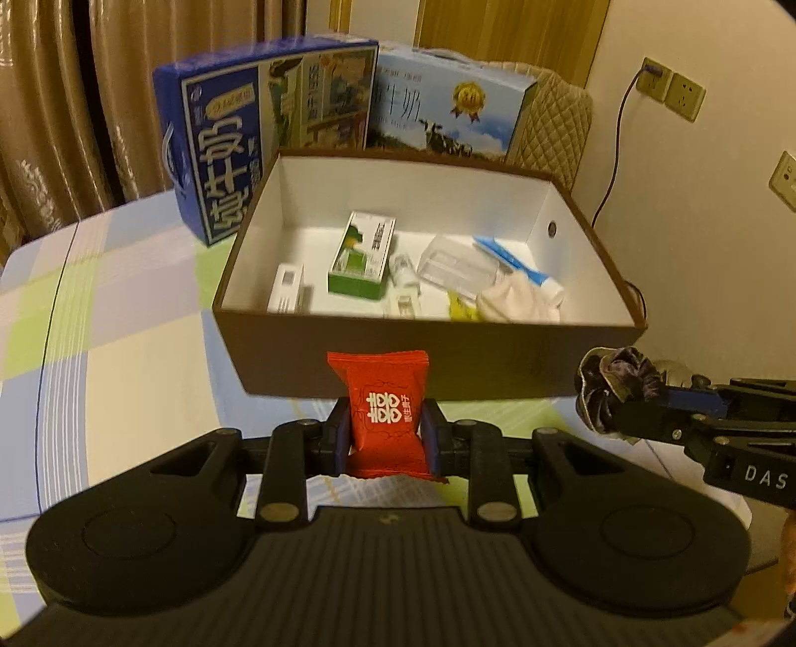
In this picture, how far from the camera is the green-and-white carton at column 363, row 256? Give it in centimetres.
39.8 cm
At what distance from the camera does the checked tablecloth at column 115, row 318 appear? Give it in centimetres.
34.1 cm
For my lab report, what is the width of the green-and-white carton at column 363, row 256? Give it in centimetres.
5.5 cm
